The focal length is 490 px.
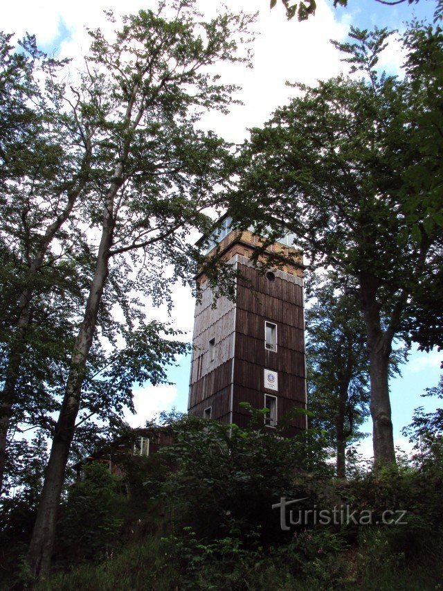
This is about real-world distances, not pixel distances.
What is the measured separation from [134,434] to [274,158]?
10143 millimetres

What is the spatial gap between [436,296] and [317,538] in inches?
233

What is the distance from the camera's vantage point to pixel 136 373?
1011 cm

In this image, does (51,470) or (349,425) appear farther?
(349,425)

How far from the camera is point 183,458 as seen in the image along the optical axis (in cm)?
923

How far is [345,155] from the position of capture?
1509cm

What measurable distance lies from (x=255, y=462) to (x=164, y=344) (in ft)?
10.3

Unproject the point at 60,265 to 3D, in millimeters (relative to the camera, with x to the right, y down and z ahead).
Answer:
(-4985, -922, 15297)

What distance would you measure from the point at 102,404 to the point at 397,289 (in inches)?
368

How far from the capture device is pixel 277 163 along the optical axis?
1623 cm

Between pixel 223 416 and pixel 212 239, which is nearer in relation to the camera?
pixel 212 239

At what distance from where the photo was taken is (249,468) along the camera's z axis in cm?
899

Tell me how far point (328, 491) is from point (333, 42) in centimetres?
1543

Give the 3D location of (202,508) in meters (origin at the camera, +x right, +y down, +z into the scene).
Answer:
(-0.35, 3.87, 8.99)

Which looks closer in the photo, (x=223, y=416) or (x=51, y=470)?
(x=51, y=470)

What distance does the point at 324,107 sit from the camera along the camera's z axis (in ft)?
54.1

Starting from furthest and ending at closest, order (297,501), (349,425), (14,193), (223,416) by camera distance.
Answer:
(349,425)
(223,416)
(14,193)
(297,501)

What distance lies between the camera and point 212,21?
15125mm

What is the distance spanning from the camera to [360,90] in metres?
17.0

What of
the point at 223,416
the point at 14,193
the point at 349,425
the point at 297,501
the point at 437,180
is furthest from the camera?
the point at 349,425

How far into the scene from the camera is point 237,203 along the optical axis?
44.6ft

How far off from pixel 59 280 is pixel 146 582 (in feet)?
27.2

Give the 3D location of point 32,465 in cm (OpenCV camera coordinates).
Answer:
(-445, 401, 1162)
